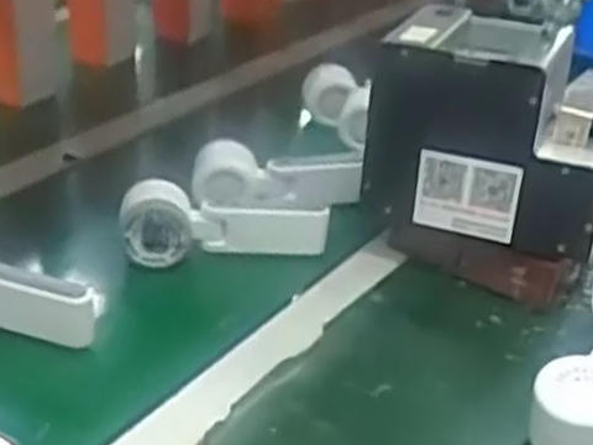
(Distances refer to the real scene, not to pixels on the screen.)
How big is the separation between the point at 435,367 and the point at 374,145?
17.3 cm

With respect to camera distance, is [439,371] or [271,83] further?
[271,83]

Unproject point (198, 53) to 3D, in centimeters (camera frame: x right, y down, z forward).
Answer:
(-13.3, -22.6, 133.7)

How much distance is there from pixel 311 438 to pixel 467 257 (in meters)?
0.224

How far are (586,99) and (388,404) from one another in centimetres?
63.5

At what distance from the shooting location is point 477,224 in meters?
0.730

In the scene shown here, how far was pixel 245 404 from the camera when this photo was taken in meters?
0.600

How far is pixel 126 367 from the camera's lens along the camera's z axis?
652 millimetres

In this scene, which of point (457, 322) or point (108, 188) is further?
point (108, 188)

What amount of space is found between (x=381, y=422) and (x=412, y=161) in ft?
0.680

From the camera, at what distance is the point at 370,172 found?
29.27 inches

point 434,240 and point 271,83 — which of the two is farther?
point 271,83

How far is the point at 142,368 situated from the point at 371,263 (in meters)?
0.211

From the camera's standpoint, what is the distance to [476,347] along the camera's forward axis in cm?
69.7

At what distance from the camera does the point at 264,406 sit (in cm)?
60.4

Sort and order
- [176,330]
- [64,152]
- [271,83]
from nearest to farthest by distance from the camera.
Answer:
[176,330] → [64,152] → [271,83]

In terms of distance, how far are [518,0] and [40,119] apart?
2.389ft

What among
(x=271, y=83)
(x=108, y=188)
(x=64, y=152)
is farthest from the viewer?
(x=271, y=83)

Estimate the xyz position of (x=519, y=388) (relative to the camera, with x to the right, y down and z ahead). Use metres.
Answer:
(0.152, 0.113, 0.668)

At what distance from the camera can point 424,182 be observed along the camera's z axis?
0.733 metres

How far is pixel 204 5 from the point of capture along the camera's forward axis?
1.290 m

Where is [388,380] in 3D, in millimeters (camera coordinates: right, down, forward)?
(61, 104, 646)

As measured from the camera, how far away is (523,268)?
73.3 centimetres
